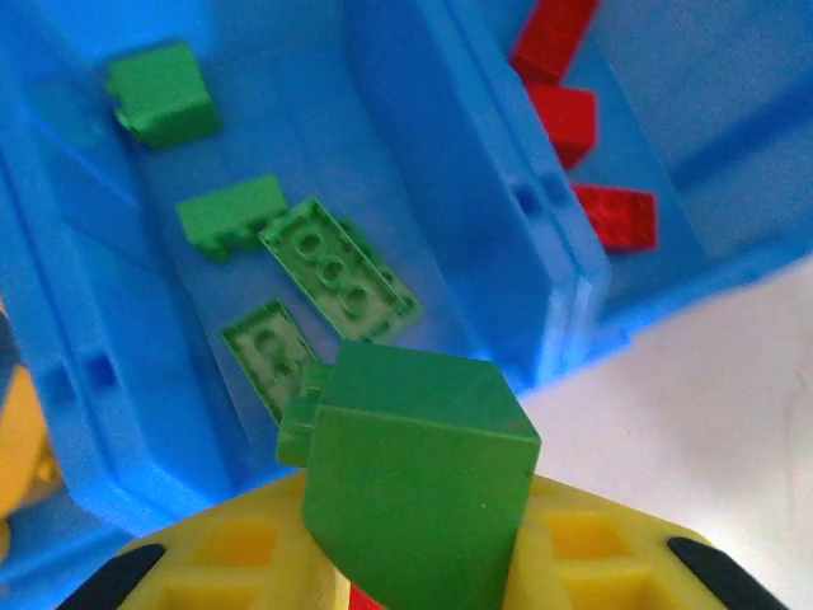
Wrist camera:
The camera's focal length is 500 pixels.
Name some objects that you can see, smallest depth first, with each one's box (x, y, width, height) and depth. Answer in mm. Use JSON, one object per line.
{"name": "yellow toy brick", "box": [0, 366, 61, 151], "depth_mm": 203}
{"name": "blue plastic bin", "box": [0, 0, 813, 535], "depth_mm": 227}
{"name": "red toy brick", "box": [527, 81, 71, 88], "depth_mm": 259}
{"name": "red toy brick", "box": [573, 184, 85, 68], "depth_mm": 267}
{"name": "red toy brick", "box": [512, 0, 88, 84], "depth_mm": 275}

